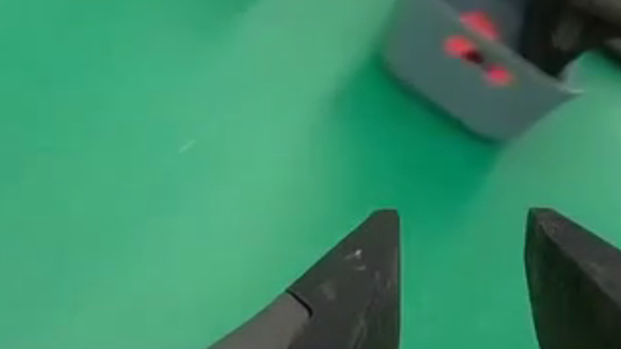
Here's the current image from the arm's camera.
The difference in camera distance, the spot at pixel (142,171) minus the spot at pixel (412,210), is -5 cm.
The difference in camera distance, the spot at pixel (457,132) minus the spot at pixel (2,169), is 13 cm.
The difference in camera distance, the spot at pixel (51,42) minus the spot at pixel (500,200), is -6 cm.
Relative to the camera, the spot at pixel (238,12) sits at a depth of 43 cm.
